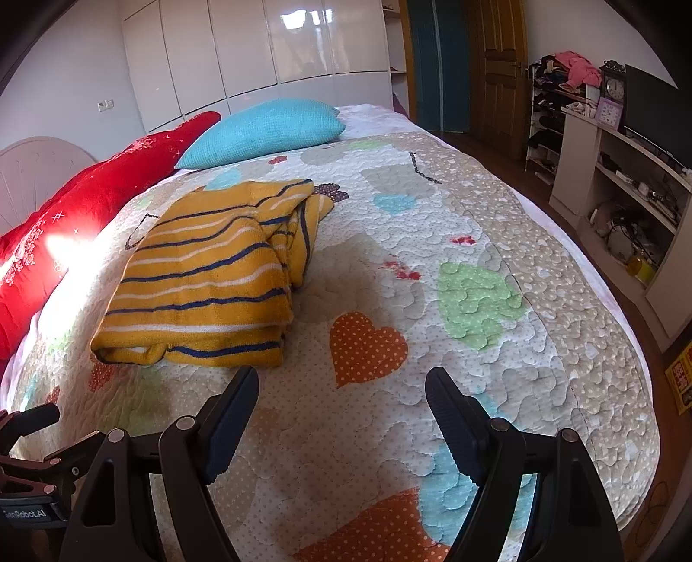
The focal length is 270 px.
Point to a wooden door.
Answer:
[497,65]

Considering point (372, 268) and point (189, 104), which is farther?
point (189, 104)

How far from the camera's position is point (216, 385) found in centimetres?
17.8

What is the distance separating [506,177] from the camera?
162.3 centimetres

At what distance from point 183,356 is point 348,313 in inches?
5.54

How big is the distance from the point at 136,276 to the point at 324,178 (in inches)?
12.50

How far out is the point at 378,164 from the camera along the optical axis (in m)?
0.413

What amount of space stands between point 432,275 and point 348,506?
194 millimetres

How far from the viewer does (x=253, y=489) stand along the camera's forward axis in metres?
0.127

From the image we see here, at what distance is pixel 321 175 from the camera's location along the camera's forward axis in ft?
1.371

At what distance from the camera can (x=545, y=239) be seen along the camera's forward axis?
0.245 meters

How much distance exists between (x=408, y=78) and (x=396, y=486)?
3029 millimetres

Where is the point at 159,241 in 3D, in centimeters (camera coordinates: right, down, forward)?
(-19.8, -6.2, 23.6)

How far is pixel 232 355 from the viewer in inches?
7.06

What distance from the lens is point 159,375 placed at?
0.614 ft

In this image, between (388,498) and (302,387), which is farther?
(302,387)

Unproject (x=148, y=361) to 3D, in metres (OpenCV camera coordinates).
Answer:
(-0.171, 0.057, 0.185)

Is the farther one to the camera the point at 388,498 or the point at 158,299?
the point at 158,299
